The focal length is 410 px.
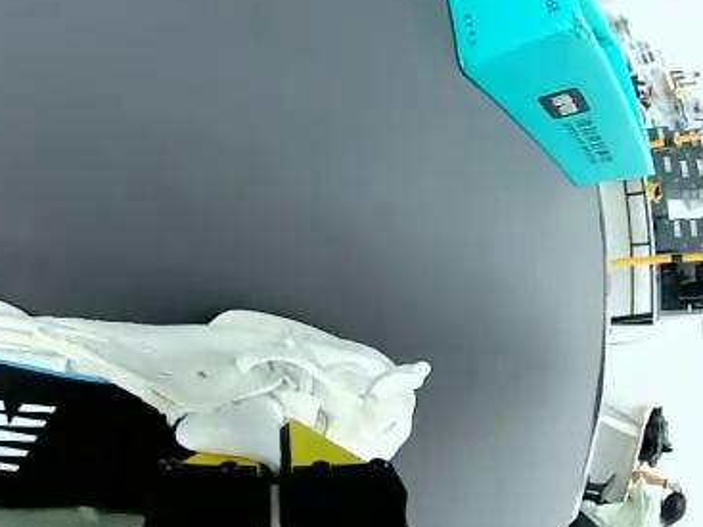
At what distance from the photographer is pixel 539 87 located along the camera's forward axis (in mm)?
394

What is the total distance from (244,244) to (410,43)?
26.4 cm

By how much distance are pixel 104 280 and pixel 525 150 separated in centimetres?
50.2

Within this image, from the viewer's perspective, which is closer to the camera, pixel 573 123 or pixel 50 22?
pixel 50 22

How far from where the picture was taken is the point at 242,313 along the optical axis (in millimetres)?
203

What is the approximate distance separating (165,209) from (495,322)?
1.079 feet

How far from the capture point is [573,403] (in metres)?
0.59

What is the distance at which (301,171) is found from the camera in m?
0.24

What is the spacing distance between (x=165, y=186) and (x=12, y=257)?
8.6 cm

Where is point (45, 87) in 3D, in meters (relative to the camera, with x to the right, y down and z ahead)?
(-0.148, -0.092, 0.143)

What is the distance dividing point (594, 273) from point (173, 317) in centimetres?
75.8

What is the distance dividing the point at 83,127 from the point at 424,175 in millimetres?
255

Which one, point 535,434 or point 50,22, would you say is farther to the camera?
point 535,434

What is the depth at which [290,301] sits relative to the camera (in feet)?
0.76

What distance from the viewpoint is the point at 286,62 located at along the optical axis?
0.798 feet

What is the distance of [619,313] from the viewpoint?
2.47 metres

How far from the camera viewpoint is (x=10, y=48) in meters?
0.13

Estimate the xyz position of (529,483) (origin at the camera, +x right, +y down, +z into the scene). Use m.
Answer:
(0.270, 0.305, 0.475)

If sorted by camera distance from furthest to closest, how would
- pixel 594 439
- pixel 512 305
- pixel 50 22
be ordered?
pixel 594 439 → pixel 512 305 → pixel 50 22

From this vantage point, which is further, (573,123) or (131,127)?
(573,123)

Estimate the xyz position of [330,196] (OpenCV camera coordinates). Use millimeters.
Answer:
(-13, -43, 259)

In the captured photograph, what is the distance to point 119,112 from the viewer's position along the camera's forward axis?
171mm

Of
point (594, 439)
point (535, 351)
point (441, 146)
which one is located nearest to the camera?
point (441, 146)
